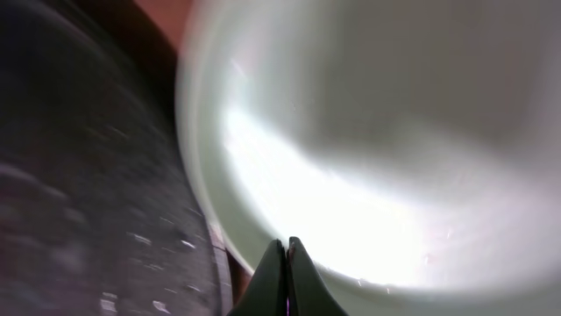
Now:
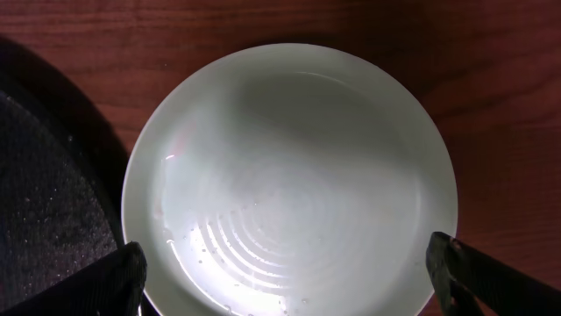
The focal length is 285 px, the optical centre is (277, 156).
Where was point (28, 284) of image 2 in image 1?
[112, 218]
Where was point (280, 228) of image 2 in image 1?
[393, 164]
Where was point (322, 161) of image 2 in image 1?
[466, 61]
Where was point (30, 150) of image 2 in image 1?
[87, 74]
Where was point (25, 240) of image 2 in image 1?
[101, 174]
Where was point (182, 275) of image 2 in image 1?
[264, 219]
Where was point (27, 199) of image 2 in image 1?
[95, 130]
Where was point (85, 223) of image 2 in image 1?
[153, 156]
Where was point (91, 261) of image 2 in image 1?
[165, 198]
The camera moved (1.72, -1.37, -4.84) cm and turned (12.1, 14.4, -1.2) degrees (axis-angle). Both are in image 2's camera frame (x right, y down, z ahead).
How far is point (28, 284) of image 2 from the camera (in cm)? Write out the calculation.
Match in image 1: (112, 218)
Lens distortion: small
With the camera's turn undone = (112, 218) rotated by (-12.1, -14.4, 1.2) degrees = (-26, 303)
Shift in x = -26 - 28 = -54 px
Pixels from centre = -26 - 277 = -303 px
Depth = (focal length * move right - pixels from centre * move ahead) / shift = (285 * 1.72 - (-303) * (-4.84)) / (-54) = (490.2 - 1466.52) / (-54) = -976.32 / (-54) = 18.1 cm
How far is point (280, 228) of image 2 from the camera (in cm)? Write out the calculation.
Match in image 1: (393, 164)
Lens distortion: small
With the camera's turn undone = (393, 164) rotated by (-12.1, -14.4, 1.2) degrees = (317, 225)
Shift in x = 317 - 280 = 37 px
Pixels from centre = 317 - 277 = 40 px
Depth = (focal length * move right - pixels from centre * move ahead) / shift = (285 * 1.72 - 40 * (-4.84)) / 37 = (490.2 - (-193.6)) / 37 = 683.8 / 37 = 18.5 cm
